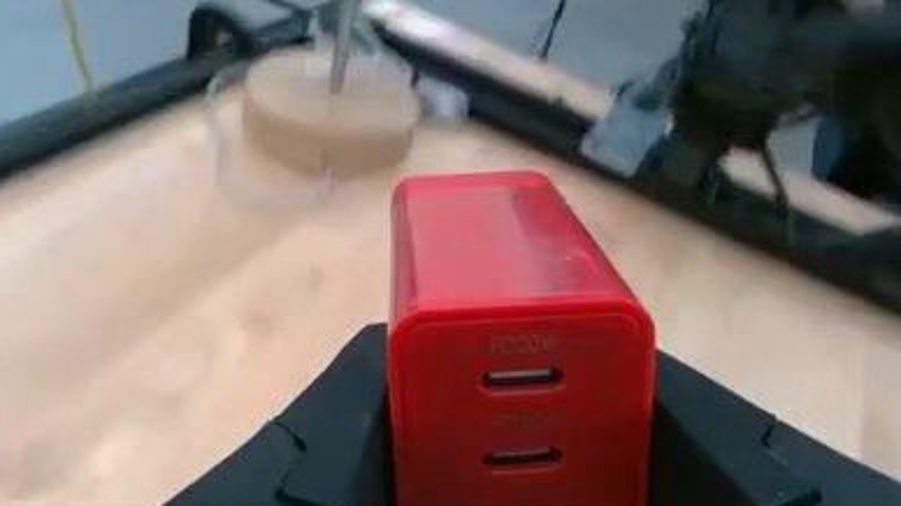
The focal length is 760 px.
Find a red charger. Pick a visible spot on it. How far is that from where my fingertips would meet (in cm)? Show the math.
Where the fingertips would meet: at (494, 352), depth ≈ 11.0 cm
Red charger: at (523, 333), depth ≈ 7.5 cm
Forward = object depth - fingertip depth = 7.5 - 11.0 = -3.5 cm
Right of the fingertips ≈ 0.0 cm
Down from the fingertips ≈ -0.8 cm
Straight-line distance = √(forward² + right² + down²) = √((-3.5)² + 0.0² + (-0.8)²) = 3.6 cm
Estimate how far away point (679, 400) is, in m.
0.08
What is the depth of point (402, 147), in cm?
59.0
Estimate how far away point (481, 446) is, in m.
0.08
